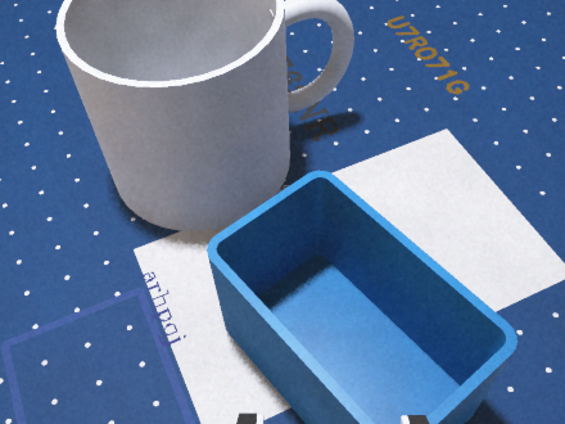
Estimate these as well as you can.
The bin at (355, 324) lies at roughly 26 centimetres from the camera.
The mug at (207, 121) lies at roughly 24 centimetres from the camera.
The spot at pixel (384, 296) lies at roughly 25 centimetres from the camera.
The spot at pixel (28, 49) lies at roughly 38 centimetres from the camera.
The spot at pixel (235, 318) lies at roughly 23 centimetres from the camera.
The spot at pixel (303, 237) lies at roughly 26 centimetres from the camera.
